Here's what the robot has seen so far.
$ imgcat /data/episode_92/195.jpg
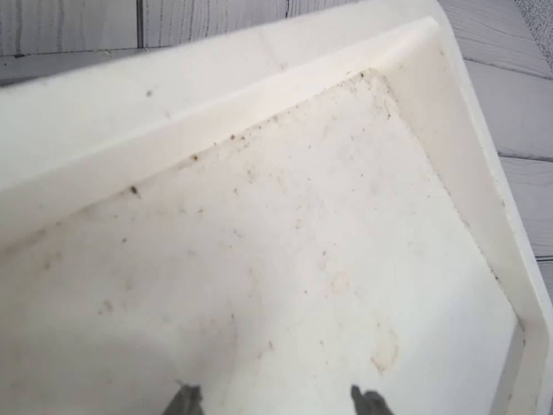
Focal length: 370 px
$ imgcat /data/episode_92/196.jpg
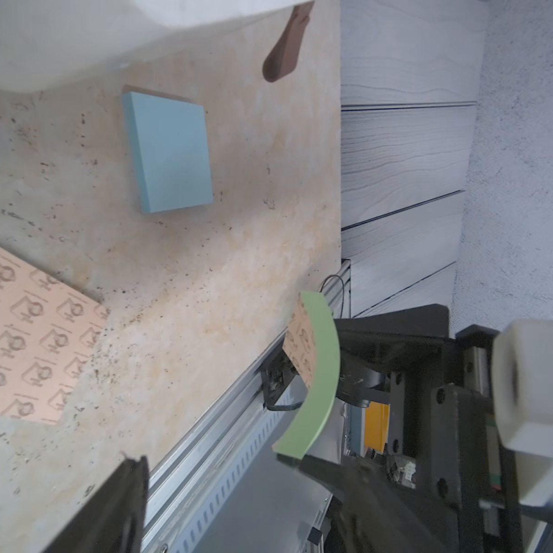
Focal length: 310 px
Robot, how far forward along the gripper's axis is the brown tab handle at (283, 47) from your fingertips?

about 137 millimeters

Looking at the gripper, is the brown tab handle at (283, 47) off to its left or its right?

right

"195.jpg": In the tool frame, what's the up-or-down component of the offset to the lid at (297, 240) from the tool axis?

13 millimeters up

